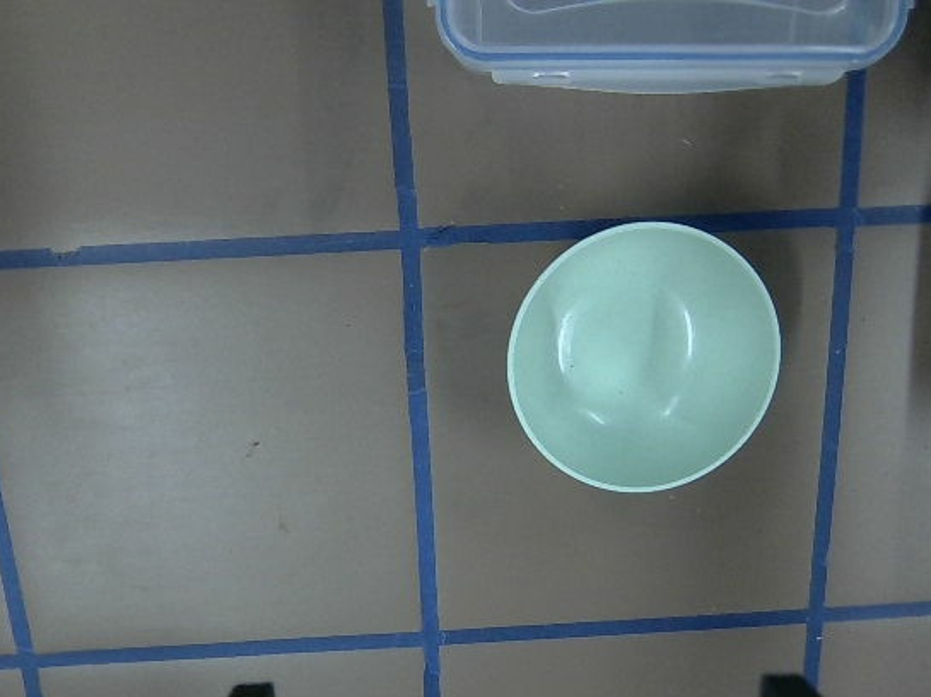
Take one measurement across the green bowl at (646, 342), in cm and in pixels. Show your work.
True span ~ 13.3 cm
Edges: (644, 224), (644, 491)
Apparent span = 491 - 224 = 267 px
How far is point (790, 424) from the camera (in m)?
0.459
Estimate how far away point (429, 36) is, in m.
0.404
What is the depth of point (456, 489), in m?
0.462
